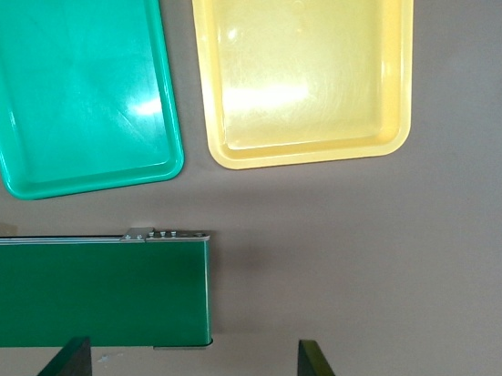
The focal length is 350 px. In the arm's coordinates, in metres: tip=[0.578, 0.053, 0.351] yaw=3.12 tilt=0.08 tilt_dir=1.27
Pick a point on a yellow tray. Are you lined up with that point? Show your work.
Yellow tray: at (306, 77)
Where the gripper would land: (216, 214)
Offset right in the picture ≈ 0.123 m
Offset up in the picture ≈ 0.186 m
Picture right, in the arm's axes = (cos(yaw), sin(yaw)) = (cos(3.12), sin(3.12)) = (-1.000, 0.022)
Picture up, in the arm's axes = (-sin(yaw), cos(yaw)) = (-0.022, -1.000)
Move = offset right * picture right + offset up * picture up = 0.123 * (-1.000, 0.022) + 0.186 * (-0.022, -1.000) = (-0.127, -0.183) m
Target = tip + move = (0.578, 0.053) + (-0.127, -0.183) = (0.451, -0.130) m
Distance to move = sqrt((-0.127)^2 + (-0.183)^2) = 0.223 m
Lined up (within 0.02 m)? 0.223 >= 0.02, so no
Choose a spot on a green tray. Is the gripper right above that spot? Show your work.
Green tray: at (71, 73)
Where the gripper would land: (216, 214)
Offset right in the picture ≈ -0.193 m
Offset up in the picture ≈ 0.197 m
Picture right, in the arm's axes = (cos(yaw), sin(yaw)) = (cos(3.12), sin(3.12)) = (-1.000, 0.022)
Picture up, in the arm's axes = (-sin(yaw), cos(yaw)) = (-0.022, -1.000)
Move = offset right * picture right + offset up * picture up = -0.193 * (-1.000, 0.022) + 0.197 * (-0.022, -1.000) = (0.189, -0.201) m
Target = tip + move = (0.578, 0.053) + (0.189, -0.201) = (0.767, -0.148) m
Distance to move = sqrt(0.189^2 + (-0.201)^2) = 0.276 m
Lined up (within 0.02 m)? 0.276 >= 0.02, so no
